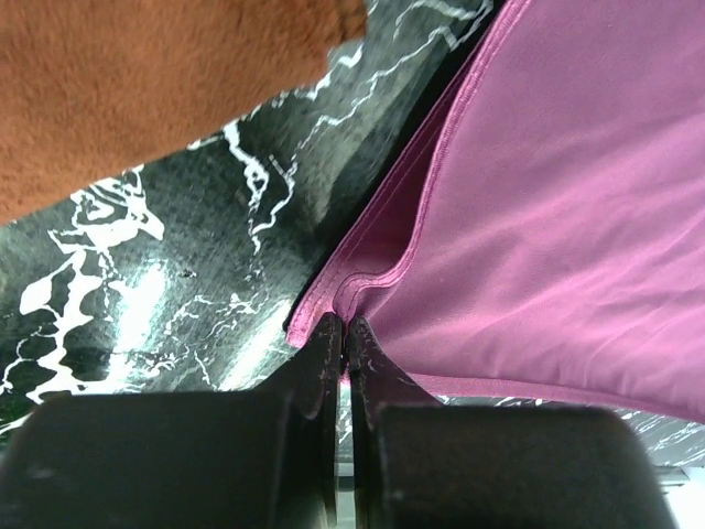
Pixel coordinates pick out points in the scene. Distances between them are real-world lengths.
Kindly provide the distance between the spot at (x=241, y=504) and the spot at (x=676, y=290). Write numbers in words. twenty-nine centimetres
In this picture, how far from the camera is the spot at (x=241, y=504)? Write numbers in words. four centimetres
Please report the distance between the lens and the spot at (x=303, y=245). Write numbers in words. fourteen centimetres
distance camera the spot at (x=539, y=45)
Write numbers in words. twelve centimetres
